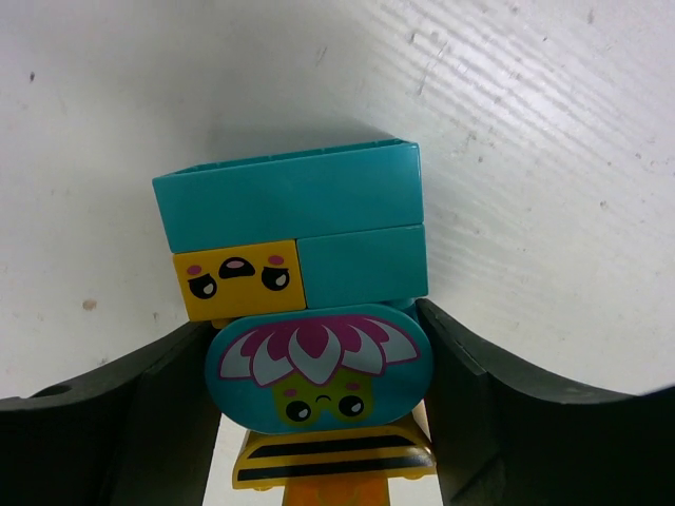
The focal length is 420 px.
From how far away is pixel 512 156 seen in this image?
0.131m

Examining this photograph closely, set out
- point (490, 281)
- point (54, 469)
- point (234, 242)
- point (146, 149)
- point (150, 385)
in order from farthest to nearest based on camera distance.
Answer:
point (490, 281) > point (146, 149) > point (234, 242) > point (150, 385) > point (54, 469)

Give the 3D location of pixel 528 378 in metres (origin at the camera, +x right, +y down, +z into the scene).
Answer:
(0.035, 0.023, 0.077)

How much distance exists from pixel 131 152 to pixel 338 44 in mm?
71

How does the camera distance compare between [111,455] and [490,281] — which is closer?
[111,455]

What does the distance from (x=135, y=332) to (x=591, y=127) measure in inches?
6.81

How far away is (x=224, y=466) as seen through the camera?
19.0 cm

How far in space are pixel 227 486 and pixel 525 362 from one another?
0.166 metres

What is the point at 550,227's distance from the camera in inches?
5.54

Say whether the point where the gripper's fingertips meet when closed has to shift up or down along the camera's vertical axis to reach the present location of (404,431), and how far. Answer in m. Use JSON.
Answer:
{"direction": "down", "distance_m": 0.031}

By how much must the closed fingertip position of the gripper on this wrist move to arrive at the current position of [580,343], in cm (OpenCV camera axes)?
(9.9, 1.5, 1.2)

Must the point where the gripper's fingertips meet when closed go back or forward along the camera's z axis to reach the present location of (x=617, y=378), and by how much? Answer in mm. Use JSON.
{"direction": "forward", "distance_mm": 20}

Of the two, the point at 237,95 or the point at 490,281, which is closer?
the point at 237,95

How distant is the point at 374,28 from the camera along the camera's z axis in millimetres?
116

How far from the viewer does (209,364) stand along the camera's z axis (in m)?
0.111

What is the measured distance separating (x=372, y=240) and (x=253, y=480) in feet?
0.262

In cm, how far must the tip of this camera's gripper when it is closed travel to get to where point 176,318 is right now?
5.7

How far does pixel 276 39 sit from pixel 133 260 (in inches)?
3.48

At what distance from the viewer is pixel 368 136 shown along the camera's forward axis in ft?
0.420

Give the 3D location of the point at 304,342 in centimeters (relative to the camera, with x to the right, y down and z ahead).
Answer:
(-0.9, 2.2, 10.9)

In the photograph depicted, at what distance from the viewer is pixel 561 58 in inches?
4.67

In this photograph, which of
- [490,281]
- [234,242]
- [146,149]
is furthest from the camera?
[490,281]

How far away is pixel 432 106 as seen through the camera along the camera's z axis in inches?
4.89

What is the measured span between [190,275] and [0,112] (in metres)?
0.082

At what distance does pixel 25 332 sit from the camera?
159 millimetres

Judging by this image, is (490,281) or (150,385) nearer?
(150,385)

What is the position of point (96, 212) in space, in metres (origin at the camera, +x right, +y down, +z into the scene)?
(-0.081, -0.015, 0.138)
